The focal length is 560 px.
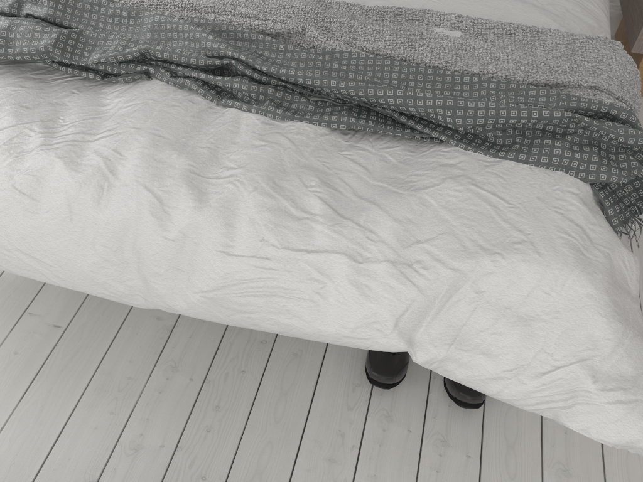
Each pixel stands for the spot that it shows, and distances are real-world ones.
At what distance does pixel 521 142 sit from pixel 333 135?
0.43 m

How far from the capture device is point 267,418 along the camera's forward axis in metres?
1.40

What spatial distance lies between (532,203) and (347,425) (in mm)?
695

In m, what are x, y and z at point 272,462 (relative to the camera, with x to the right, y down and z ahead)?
(-0.12, 0.53, 1.33)

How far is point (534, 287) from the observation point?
42.6 inches

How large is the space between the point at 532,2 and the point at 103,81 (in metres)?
1.29

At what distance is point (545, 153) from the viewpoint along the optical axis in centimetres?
121

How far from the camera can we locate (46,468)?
131cm

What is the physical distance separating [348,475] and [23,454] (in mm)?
776

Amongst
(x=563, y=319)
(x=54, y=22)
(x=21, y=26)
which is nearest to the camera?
(x=563, y=319)

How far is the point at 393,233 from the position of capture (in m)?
1.13

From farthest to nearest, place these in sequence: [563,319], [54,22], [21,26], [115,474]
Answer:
[54,22]
[21,26]
[115,474]
[563,319]

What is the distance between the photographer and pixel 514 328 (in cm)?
108

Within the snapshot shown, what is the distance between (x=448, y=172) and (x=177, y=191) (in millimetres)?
589

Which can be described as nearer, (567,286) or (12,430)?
(567,286)

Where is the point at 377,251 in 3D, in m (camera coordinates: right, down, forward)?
(0.11, 0.02, 1.12)

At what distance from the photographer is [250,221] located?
1161 millimetres

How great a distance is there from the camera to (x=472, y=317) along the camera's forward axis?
1.10m

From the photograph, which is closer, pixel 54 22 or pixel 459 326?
pixel 459 326

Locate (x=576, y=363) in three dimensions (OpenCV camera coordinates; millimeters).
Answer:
(476, 228, 1042)

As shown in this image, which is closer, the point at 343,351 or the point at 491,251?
the point at 491,251

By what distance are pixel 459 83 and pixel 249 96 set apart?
517 millimetres

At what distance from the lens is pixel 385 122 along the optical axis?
1324 millimetres
